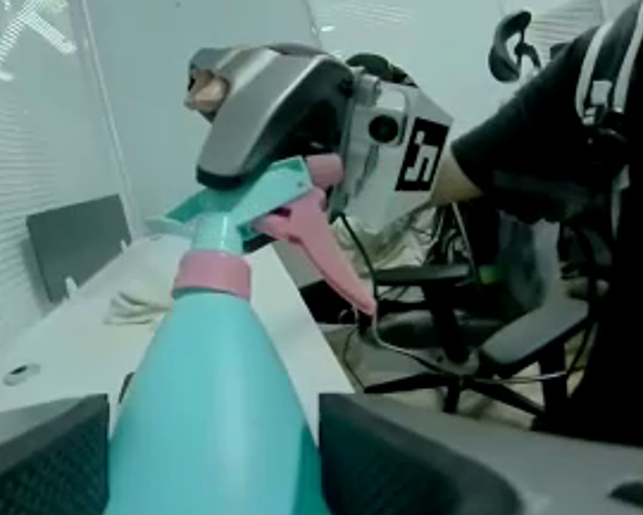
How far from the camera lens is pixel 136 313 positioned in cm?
62.9

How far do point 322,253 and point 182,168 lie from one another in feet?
5.327

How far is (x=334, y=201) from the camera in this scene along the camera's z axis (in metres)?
0.247

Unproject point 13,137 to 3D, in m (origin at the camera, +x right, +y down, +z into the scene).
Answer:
(-0.800, -0.316, 0.682)

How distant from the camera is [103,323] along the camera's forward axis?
623 mm

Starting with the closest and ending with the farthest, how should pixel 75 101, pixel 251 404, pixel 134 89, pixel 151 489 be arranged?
pixel 151 489 → pixel 251 404 → pixel 75 101 → pixel 134 89

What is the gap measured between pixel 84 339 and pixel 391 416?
66.3 centimetres

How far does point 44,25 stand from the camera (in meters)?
0.903

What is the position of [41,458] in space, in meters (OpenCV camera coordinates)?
(-0.048, 0.039, 0.048)

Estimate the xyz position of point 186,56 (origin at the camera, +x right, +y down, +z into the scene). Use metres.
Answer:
(-0.605, -0.979, 1.480)

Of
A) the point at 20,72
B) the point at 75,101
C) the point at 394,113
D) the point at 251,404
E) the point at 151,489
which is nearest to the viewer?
the point at 151,489

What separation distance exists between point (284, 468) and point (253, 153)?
11.5cm

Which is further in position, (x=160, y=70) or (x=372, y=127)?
(x=160, y=70)

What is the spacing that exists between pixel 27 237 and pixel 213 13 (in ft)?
4.638

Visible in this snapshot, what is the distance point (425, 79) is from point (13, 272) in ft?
6.555

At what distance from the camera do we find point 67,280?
0.813 meters

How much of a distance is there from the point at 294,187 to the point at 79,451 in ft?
0.450

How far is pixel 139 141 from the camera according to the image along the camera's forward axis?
1515 millimetres

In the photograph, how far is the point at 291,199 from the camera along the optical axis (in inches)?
6.64

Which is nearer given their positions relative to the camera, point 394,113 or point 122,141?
point 394,113

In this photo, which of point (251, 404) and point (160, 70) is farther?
point (160, 70)

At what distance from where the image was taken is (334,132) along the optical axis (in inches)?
8.48

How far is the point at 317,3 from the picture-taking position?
1.584 m
